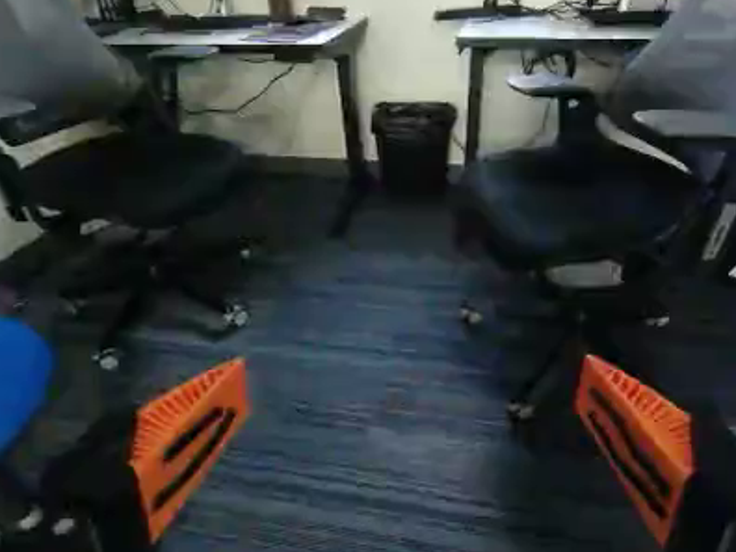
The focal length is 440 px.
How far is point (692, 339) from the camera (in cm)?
134.5
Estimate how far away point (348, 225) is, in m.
1.930
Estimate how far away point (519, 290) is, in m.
1.541
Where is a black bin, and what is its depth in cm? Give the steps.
Location: (413, 131)
Edge pixels: (414, 103), (414, 196)
Apparent size = 196 - 103 = 93 px
Physical size ≈ 41.0 cm
Depth = focal length · physical size / apparent size = 440 · 41.0 / 93 = 194.0 cm
